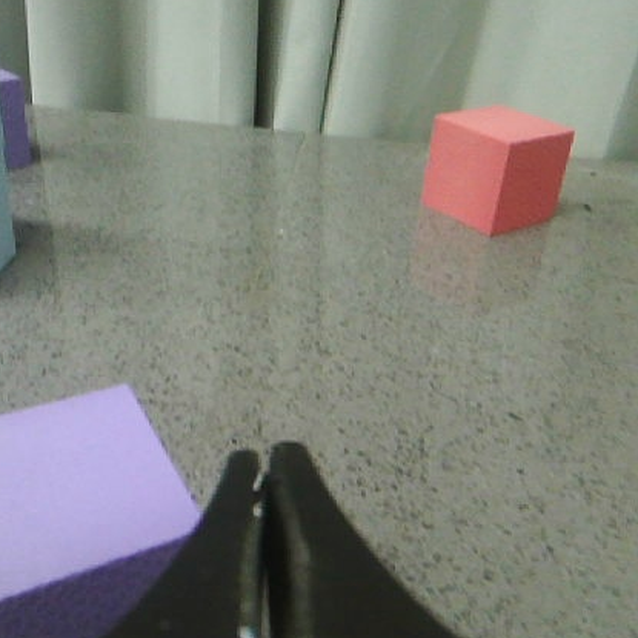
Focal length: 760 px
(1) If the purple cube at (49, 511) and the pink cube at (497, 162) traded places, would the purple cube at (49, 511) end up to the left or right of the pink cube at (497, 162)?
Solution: Right
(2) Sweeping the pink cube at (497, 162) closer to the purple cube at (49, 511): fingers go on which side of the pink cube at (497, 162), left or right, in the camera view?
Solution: Right
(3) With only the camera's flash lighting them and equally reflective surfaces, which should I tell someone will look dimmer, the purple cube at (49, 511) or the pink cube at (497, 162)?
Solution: The pink cube
